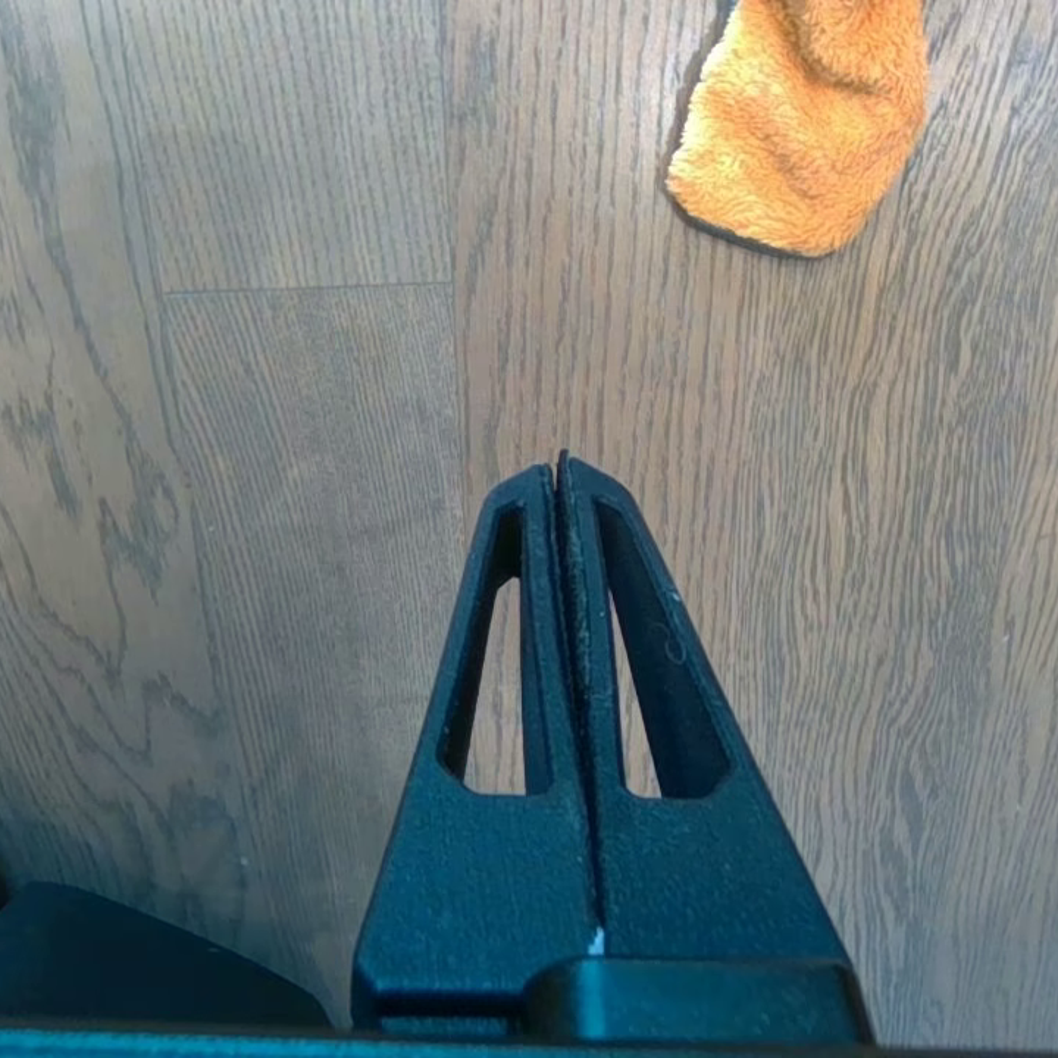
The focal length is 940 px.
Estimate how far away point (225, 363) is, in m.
0.41
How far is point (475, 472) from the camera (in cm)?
43.0
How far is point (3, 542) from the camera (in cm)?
44.9
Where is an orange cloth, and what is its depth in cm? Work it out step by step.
Pixel: (805, 112)
Endpoints: (700, 79), (912, 145)
Size in the image = sqrt((912 - 700)**2 + (145 - 79)**2) = 222 px
True size ~ 8.3 cm
Depth = focal length * true size / size in the image = 940 * 8.3 / 222 = 35.1 cm
